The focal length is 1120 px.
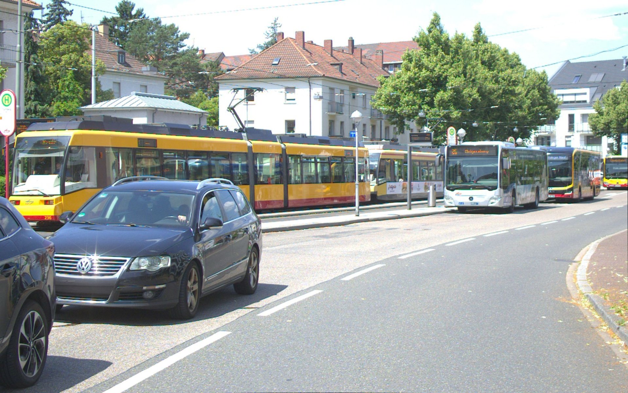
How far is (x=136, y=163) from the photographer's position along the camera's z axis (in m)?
39.8

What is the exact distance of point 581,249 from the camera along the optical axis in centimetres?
2469

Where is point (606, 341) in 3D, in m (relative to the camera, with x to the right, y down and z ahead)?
(2.87, 1.43, 10.90)

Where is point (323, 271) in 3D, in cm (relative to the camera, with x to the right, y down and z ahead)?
(18, 127, 1821)

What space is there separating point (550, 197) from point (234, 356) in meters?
47.5

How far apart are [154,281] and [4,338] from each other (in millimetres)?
3900

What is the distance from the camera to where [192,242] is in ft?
39.5

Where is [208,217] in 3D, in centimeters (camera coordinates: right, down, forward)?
(-122, 29, 1324)

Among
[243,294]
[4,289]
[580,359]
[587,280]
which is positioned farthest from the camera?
[587,280]

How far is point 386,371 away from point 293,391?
119 cm

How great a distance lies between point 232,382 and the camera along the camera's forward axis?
332 inches

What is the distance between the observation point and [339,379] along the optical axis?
8515 mm

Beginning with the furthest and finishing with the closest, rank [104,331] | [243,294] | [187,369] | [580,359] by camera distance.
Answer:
[243,294] > [104,331] > [580,359] > [187,369]

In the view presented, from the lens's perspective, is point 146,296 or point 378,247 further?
point 378,247

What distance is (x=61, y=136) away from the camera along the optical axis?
109ft

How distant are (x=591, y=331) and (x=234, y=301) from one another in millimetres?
4447

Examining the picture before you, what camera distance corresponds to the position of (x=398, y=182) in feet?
200

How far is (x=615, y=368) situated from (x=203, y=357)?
135 inches

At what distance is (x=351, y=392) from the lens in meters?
8.15

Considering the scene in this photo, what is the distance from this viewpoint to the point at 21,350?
25.4ft

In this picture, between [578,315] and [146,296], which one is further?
[578,315]

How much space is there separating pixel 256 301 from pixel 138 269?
8.47 ft

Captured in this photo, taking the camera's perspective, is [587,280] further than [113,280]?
Yes
